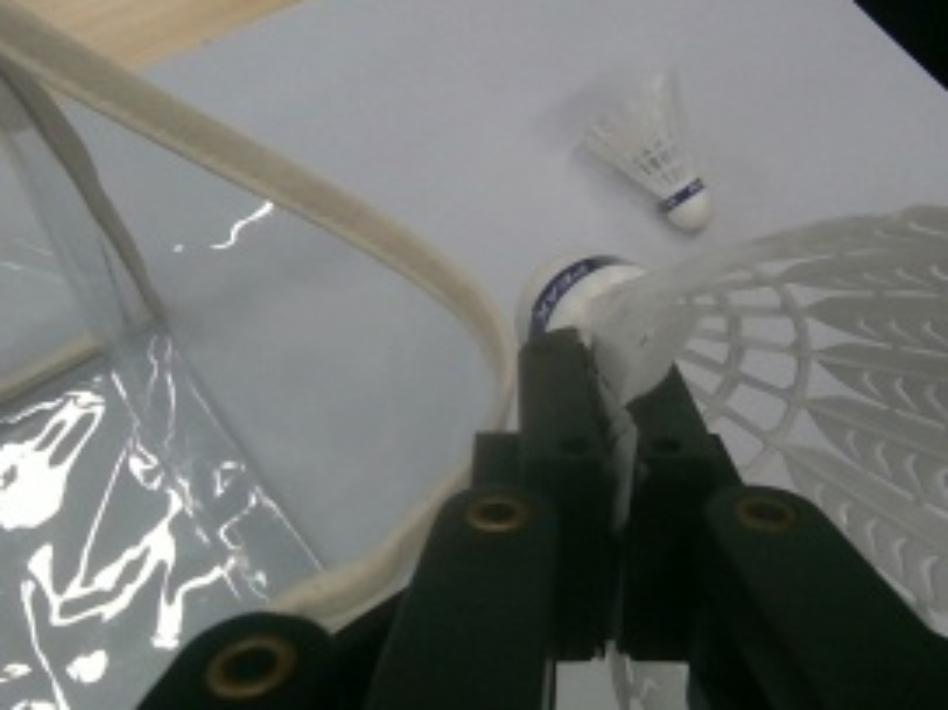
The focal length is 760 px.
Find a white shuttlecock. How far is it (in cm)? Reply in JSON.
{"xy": [634, 138], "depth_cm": 39.3}
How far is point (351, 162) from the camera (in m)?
0.39
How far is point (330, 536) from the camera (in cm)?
32.1
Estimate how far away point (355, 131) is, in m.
0.40
